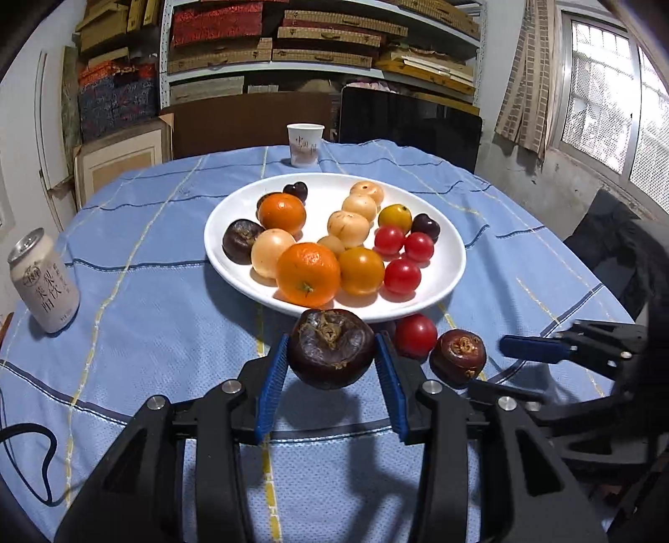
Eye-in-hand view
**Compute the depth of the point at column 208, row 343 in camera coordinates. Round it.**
17 cm

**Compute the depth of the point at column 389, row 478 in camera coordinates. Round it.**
11 cm

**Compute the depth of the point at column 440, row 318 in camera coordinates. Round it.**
21 cm

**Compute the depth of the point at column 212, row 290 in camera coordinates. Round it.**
21 cm

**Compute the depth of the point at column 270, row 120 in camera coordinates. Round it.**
110 cm

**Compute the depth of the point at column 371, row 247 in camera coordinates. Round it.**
26 cm

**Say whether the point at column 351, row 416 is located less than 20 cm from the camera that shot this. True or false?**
true

